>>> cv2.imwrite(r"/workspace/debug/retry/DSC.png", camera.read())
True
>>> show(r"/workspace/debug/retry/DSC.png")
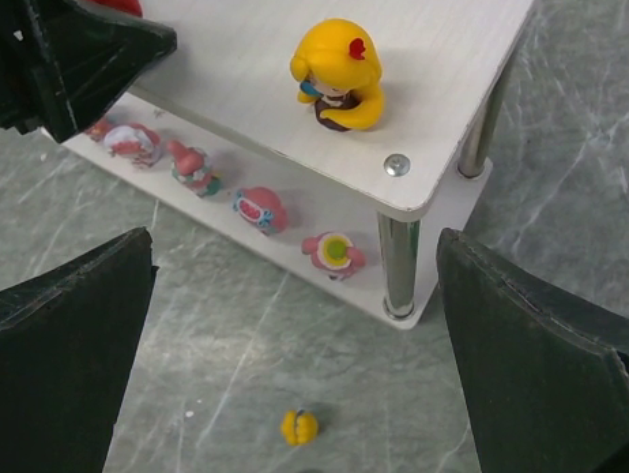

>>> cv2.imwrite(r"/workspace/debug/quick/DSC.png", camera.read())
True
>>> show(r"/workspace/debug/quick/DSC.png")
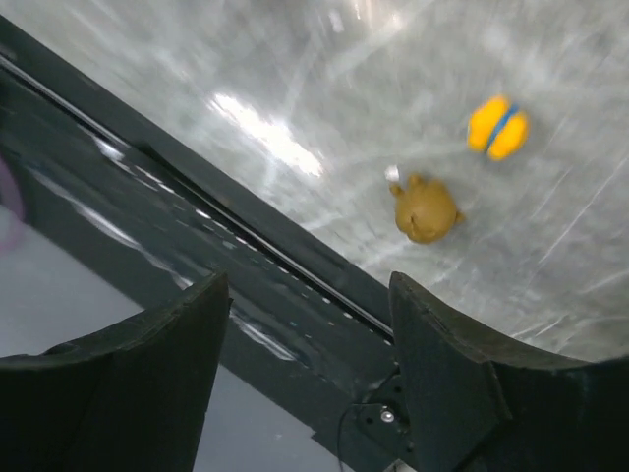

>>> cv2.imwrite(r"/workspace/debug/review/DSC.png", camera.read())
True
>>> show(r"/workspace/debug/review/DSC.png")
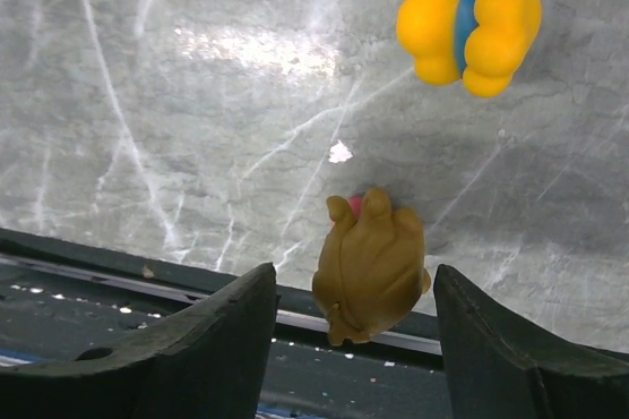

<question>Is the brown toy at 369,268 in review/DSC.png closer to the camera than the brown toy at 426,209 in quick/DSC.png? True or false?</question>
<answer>true</answer>
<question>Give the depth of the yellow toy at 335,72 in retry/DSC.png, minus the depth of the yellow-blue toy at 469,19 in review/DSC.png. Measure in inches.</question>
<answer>4.9 in</answer>
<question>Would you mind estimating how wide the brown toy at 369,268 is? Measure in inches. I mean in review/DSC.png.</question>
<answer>approx. 1.5 in</answer>
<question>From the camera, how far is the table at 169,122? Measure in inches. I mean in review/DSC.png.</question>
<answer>approx. 6.7 in</answer>
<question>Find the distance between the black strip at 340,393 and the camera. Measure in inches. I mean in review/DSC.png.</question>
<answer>approx. 9.6 in</answer>
